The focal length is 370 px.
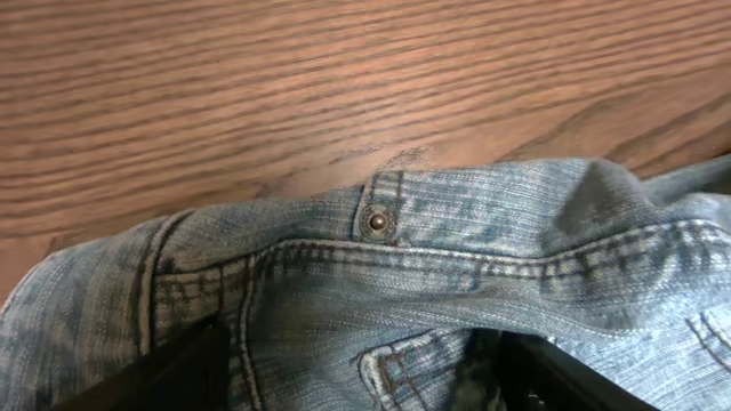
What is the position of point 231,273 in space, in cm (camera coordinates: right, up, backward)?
(-3.5, -1.7, -9.6)

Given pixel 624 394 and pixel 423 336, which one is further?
pixel 423 336

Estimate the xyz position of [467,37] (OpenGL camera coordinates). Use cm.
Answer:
(3.8, 6.5, -14.0)

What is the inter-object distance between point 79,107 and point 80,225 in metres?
0.038

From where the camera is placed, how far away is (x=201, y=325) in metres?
0.086

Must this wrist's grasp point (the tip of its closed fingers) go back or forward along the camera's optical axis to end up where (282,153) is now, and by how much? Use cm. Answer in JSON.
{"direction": "forward", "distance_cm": 3.2}

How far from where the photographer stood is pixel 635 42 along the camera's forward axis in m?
0.151

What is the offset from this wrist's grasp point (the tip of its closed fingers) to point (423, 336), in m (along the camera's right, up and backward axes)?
(0.016, 0.000, -0.003)

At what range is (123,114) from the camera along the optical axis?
121 mm

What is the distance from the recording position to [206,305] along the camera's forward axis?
95 millimetres

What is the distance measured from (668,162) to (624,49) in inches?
1.94

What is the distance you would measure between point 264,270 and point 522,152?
10.2 centimetres

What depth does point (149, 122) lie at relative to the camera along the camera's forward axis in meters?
0.122

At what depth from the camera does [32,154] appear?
4.57 inches

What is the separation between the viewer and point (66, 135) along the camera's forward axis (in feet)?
0.387

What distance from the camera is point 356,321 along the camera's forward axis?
95 millimetres

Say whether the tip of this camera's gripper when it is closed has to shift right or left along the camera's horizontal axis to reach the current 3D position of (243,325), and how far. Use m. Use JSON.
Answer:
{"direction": "left", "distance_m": 0.031}

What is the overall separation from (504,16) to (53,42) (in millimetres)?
159

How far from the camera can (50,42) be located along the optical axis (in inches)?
4.70

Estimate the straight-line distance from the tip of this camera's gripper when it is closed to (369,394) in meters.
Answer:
0.015

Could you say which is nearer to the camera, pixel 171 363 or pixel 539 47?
pixel 171 363

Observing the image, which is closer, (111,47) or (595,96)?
(111,47)

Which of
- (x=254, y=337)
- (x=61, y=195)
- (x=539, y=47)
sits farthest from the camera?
(x=539, y=47)

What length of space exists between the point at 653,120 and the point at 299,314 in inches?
6.19

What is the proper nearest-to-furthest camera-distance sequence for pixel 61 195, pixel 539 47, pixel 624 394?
pixel 624 394 → pixel 61 195 → pixel 539 47

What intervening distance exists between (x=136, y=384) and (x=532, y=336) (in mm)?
80

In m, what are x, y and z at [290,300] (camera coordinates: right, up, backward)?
(-0.020, -0.024, -0.095)
